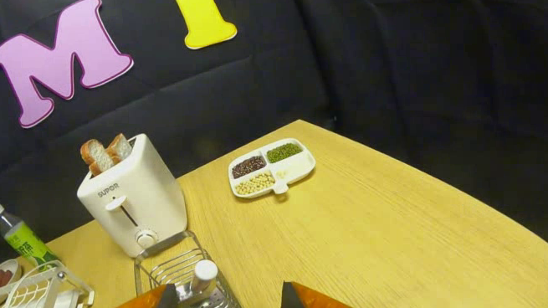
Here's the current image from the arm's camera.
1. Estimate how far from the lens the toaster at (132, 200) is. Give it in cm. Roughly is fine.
~33 cm
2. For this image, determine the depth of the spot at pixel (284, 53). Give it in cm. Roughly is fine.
~78 cm
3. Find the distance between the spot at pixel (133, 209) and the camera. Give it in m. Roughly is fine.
~0.33 m
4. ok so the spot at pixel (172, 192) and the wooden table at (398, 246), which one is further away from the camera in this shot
The spot at pixel (172, 192)
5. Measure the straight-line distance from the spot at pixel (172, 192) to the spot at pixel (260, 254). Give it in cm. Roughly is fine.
~19 cm
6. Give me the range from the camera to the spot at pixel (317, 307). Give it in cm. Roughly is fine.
~11 cm
